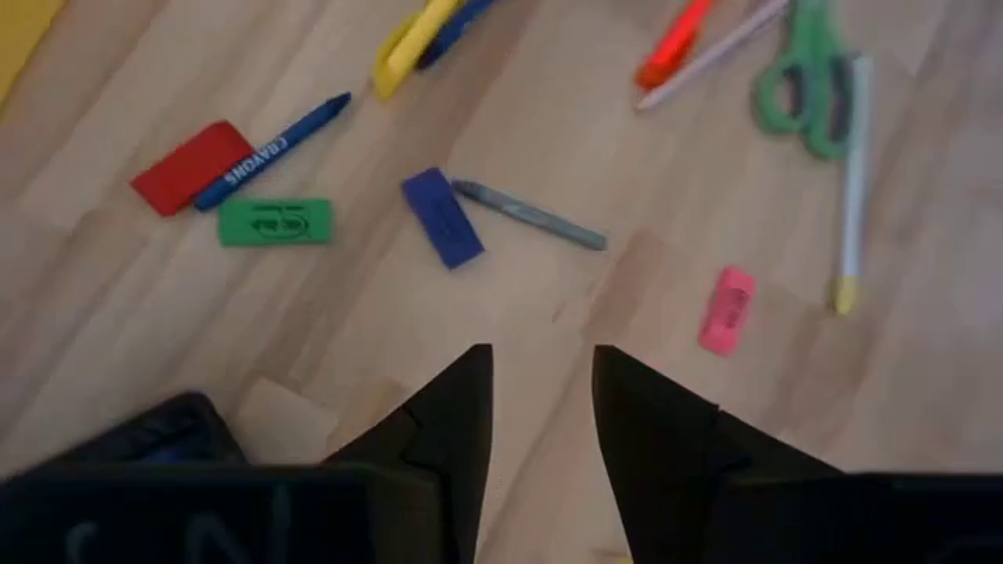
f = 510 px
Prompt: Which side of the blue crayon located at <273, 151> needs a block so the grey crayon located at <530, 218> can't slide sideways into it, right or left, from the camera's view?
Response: Right

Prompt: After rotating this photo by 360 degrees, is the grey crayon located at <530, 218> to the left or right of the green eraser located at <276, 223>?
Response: Right

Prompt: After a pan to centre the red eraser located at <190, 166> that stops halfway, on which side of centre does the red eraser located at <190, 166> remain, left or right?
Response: Left

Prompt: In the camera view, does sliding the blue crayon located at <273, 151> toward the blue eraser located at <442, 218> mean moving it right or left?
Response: Right

